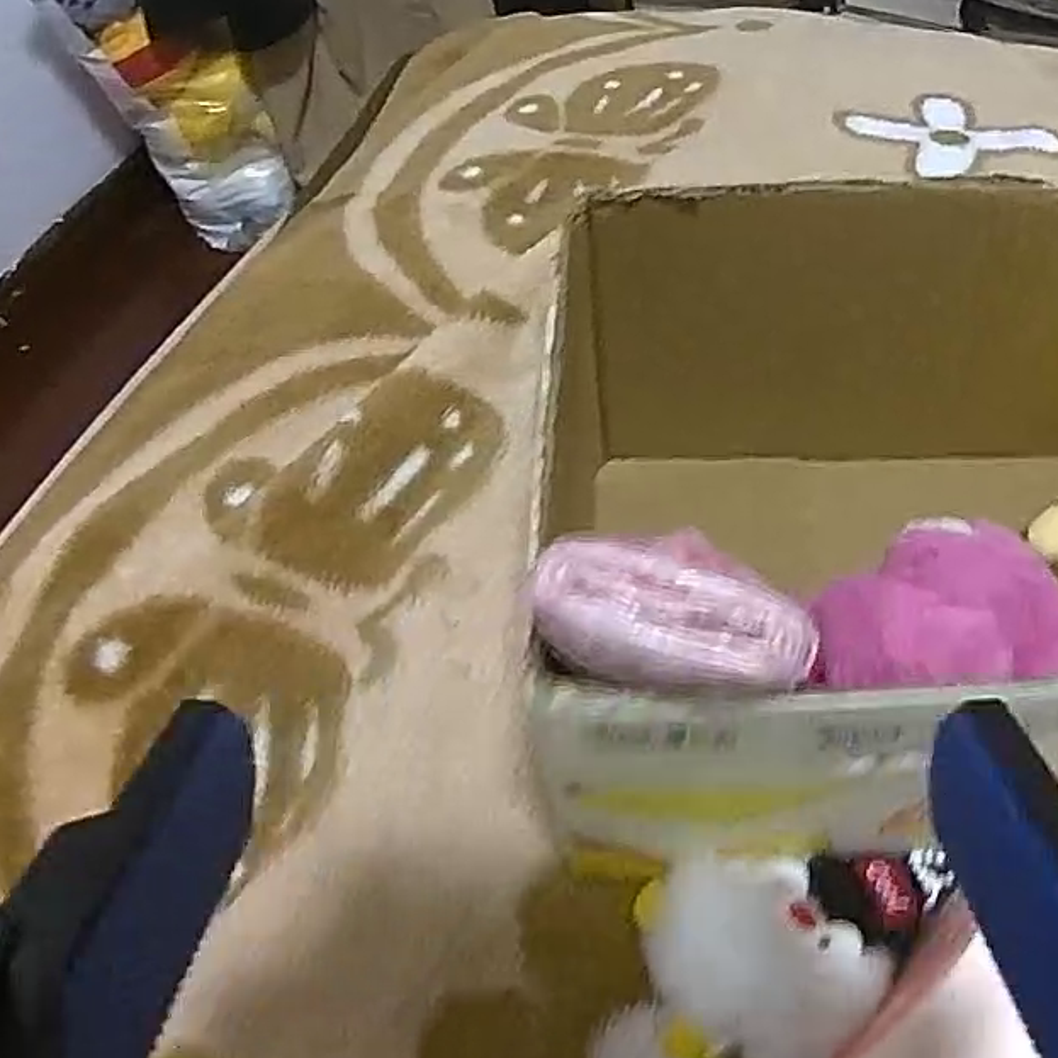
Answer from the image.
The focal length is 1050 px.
estimated depth of the open cardboard box at 967,332 (centimeters):
29.4
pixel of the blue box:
Blue box not visible
pink plush position in the image:
1001,612
distance from camera to the white plush (centimeters):
20.3
